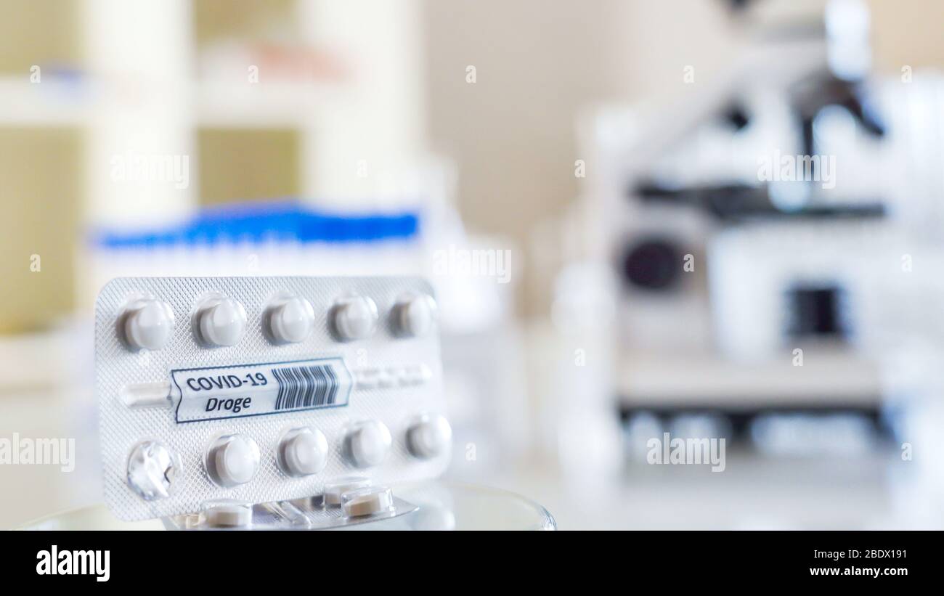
- max dimension of the blister pack at pixel (265, 388): 9.0 cm
- longest extent of the barcode on label: 1.6 cm
- distance from camera to the barcode on label: 37.1 cm
- true distance the barcode on label at pixel (306, 387) to the blister pack at pixel (265, 388): 1.1 cm
- sensor-to-blister pack at pixel (265, 388) distance: 36.6 cm
